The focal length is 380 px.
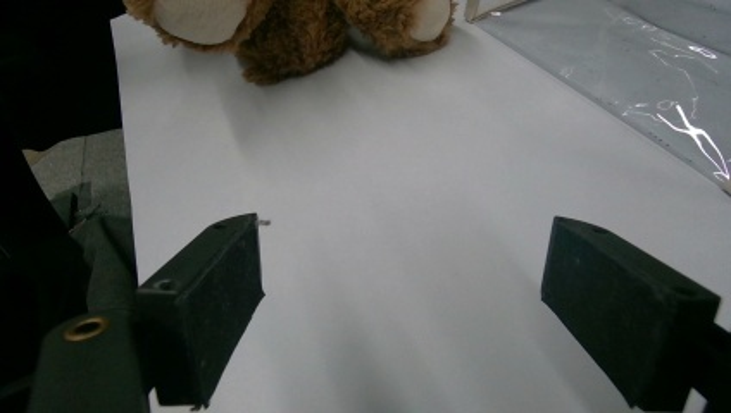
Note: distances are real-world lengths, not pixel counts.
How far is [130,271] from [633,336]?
35.0 centimetres

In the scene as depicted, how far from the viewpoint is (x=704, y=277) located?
0.15m

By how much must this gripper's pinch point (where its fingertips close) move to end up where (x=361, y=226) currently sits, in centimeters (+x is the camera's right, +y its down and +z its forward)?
(-1.1, 0.1, 8.1)

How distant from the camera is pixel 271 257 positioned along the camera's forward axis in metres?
0.19

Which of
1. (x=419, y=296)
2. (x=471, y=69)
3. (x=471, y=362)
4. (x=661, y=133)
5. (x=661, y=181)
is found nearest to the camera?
(x=471, y=362)

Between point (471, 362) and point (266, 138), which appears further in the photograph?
point (266, 138)

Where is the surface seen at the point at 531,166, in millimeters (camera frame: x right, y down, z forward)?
(92, -23, 206)

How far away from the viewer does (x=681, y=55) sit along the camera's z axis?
256 millimetres

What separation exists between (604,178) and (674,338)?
0.15m

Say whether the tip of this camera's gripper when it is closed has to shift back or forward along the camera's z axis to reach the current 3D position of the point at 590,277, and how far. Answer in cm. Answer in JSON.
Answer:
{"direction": "back", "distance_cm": 2.9}

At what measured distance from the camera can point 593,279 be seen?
0.08m

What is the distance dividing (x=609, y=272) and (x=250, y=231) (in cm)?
8.0

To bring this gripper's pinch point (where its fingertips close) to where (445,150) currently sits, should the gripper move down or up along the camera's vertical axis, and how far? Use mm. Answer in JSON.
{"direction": "up", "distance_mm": 42}

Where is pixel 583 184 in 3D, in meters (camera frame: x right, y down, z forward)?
(0.114, -0.012, 0.193)

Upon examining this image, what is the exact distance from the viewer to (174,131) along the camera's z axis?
0.888ft

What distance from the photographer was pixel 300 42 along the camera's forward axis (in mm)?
282

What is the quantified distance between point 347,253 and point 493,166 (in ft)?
0.32

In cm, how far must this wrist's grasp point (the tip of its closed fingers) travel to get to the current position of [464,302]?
6.6

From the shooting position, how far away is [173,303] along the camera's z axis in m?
0.06

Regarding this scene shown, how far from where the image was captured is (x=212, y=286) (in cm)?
7.2

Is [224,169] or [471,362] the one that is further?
[224,169]

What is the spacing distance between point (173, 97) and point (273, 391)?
10.06 inches

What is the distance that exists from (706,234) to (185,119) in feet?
1.04

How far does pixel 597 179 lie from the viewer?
0.19m

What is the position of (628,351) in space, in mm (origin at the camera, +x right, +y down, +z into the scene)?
(51, 28, 72)

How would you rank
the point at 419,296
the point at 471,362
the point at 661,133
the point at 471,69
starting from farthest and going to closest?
the point at 471,69
the point at 661,133
the point at 419,296
the point at 471,362

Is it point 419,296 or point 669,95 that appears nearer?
point 419,296
